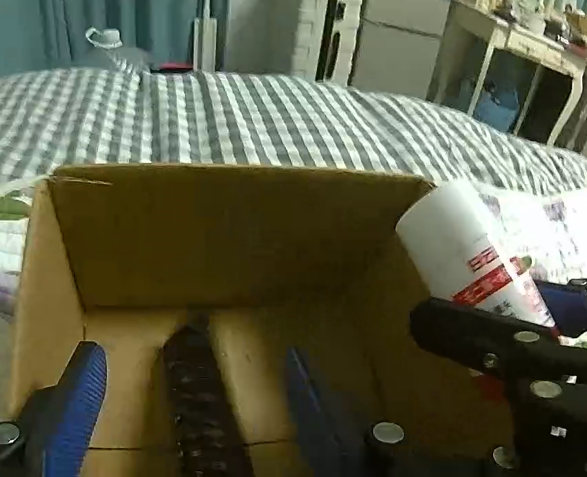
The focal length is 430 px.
Prompt: Is pixel 259,186 nearer the camera than pixel 211,28, or is it the reverse?
Response: pixel 259,186

Prompt: Is pixel 329,464 at a shallower depth than pixel 33,386? Return a boolean.
Response: true

Prompt: How much farther from the viewer is pixel 510,233 than pixel 112,290, in metres? Roughly is fine. Digits only.
Response: 0.14

Prompt: Find the distance between pixel 342,119 and the camera. [metres] Roughly is fine. Digits only.
Response: 0.41

